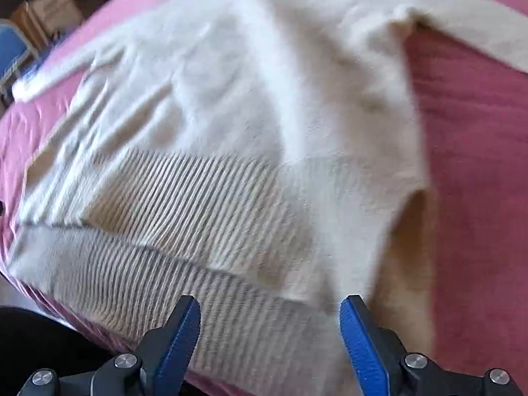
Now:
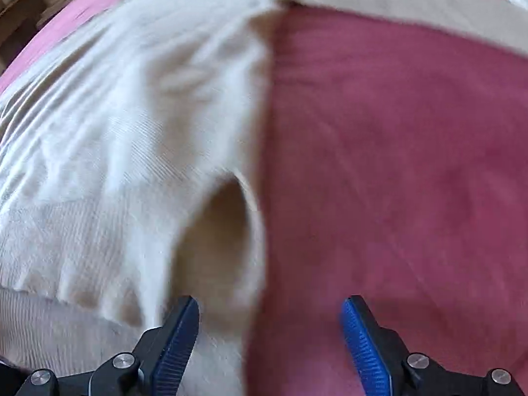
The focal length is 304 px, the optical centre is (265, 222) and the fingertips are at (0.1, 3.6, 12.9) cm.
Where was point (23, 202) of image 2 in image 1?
[151, 147]
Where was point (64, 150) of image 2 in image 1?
[209, 103]
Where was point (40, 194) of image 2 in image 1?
[179, 143]
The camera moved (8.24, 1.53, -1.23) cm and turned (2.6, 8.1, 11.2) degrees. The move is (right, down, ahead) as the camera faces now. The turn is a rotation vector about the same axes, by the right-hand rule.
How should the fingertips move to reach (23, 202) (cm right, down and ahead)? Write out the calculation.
In image 1: (151, 147)
Lens distortion: too large to triangulate
Depth by eye ~ 22.5 cm
Right of the camera ~ -23.6 cm
Down from the camera ~ -1.9 cm
From the fingertips = (right, down, depth) - fingertips = (-23.6, -1.9, 22.5) - (0.1, 3.6, 12.9) = (-23.7, -5.5, 9.6) cm
Would closing now pinch that exact spot? no
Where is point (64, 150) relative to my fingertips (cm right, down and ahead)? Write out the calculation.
In image 1: (209, 103)
Lens distortion: too large to triangulate
Depth by eye ~ 23.6 cm
Right of the camera ~ -19.1 cm
Down from the camera ~ -6.8 cm
From the fingertips = (right, down, depth) - fingertips = (-19.1, -6.8, 23.6) - (0.1, 3.6, 12.9) = (-19.2, -10.4, 10.7) cm
Would closing now pinch that exact spot? no
